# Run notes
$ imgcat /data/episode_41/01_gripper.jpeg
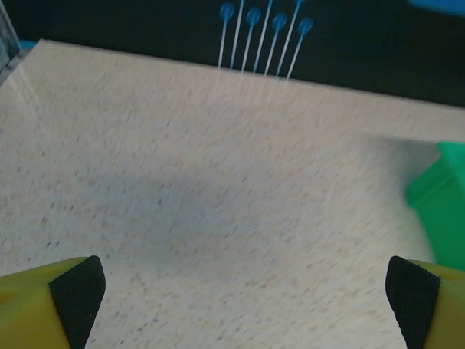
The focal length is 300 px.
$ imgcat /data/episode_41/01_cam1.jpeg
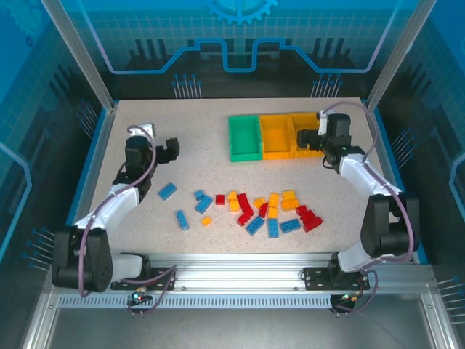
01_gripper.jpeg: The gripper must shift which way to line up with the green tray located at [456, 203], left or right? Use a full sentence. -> Relative to the gripper, the green tray located at [456, 203] is on the right.
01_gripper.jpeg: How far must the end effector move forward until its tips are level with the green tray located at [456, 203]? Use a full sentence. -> The approach-axis offset between the TCP and the green tray located at [456, 203] is 18.3 centimetres.
